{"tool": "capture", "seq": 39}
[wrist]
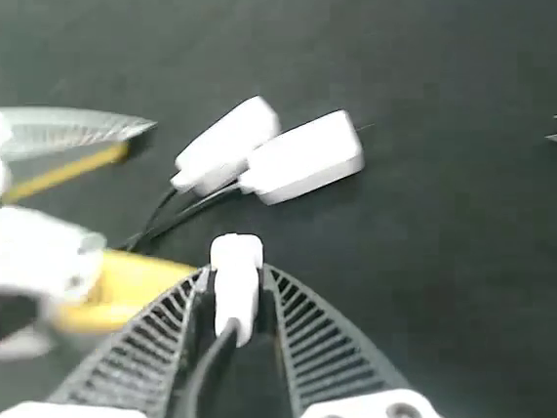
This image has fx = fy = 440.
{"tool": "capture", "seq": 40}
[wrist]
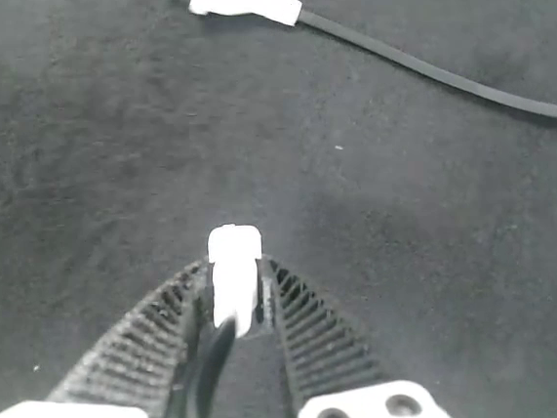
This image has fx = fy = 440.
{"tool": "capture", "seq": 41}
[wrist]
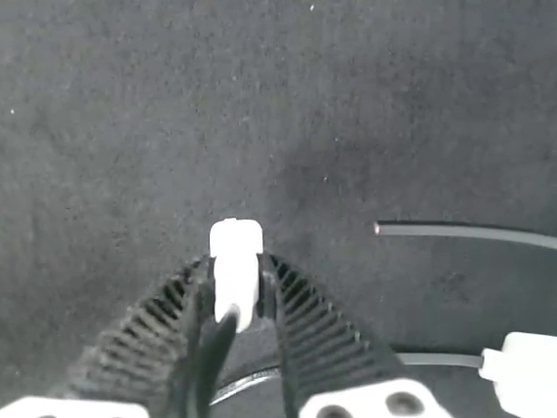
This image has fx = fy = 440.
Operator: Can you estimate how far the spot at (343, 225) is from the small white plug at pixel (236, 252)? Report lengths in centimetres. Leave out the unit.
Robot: 5.7
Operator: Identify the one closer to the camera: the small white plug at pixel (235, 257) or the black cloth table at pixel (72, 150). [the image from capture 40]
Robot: small white plug
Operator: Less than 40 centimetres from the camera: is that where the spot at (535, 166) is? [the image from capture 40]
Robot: yes
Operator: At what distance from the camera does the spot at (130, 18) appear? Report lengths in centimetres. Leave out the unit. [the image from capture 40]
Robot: 16.8
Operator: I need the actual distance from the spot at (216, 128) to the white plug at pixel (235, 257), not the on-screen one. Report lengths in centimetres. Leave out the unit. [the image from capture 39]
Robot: 12.6
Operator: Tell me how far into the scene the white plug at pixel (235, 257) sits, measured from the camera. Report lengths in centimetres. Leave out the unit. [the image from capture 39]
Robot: 12.3
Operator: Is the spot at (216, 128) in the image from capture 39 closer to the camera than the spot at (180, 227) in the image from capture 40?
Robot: no
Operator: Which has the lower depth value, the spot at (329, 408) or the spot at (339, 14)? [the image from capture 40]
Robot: spot at (329, 408)
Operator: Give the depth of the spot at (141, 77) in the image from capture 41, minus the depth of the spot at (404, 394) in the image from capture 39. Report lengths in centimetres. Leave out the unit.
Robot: 7.0
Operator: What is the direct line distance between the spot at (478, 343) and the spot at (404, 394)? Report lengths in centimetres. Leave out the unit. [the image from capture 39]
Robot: 13.0
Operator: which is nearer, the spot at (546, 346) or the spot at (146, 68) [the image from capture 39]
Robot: spot at (546, 346)
